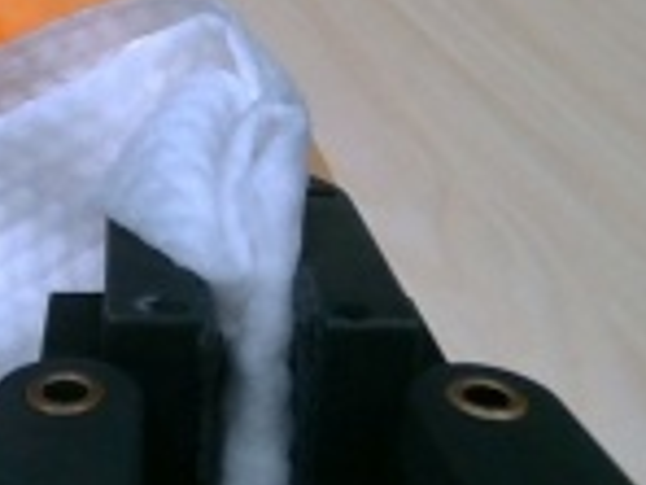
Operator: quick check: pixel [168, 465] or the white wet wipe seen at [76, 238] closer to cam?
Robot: pixel [168, 465]
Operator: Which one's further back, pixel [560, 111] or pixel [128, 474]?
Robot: pixel [560, 111]
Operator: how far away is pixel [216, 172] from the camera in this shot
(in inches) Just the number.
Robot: 3.8
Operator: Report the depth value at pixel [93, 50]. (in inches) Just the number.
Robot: 4.7
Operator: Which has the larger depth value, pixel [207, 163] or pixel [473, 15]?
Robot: pixel [473, 15]
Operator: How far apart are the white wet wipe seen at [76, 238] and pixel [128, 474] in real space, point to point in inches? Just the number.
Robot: 2.0
